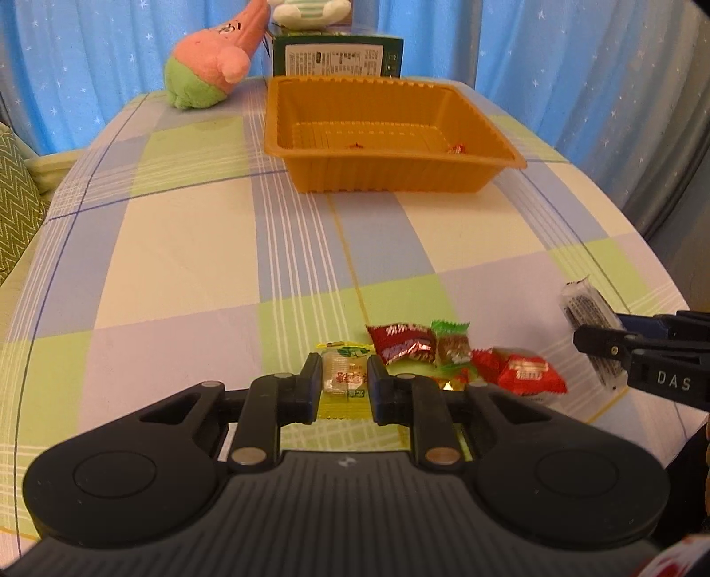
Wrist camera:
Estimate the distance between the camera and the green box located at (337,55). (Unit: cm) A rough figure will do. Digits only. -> 41
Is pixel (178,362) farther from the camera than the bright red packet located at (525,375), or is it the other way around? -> pixel (178,362)
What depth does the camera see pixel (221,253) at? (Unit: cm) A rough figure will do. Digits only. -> 27
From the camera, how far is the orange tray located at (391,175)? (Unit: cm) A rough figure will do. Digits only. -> 31
